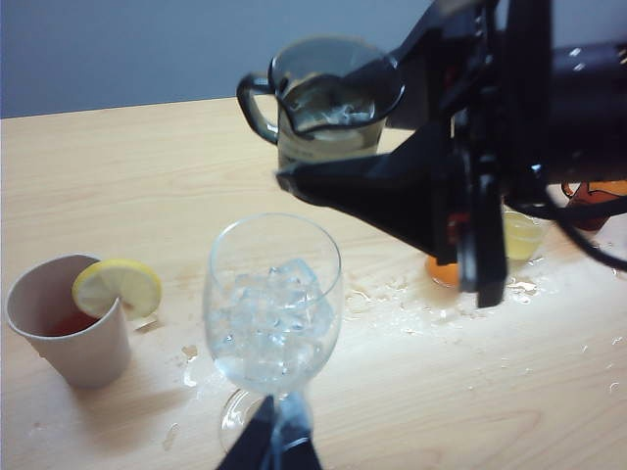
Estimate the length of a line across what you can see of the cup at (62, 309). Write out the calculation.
Real size ~ 10.7 cm
Endpoints: (39, 264), (102, 385)
Size in the image = sqrt((102 - 39)**2 + (385 - 264)**2) = 136 px
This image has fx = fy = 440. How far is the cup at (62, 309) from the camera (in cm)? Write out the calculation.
Distance = focal length * real size / size in the image = 440 * 10.7 / 136 = 34.6 cm
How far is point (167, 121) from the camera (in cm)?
64.3
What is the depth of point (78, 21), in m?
0.66
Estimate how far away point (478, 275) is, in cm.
16.0
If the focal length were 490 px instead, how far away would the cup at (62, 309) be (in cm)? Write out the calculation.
Distance = focal length * real size / size in the image = 490 * 10.7 / 136 = 38.6 cm
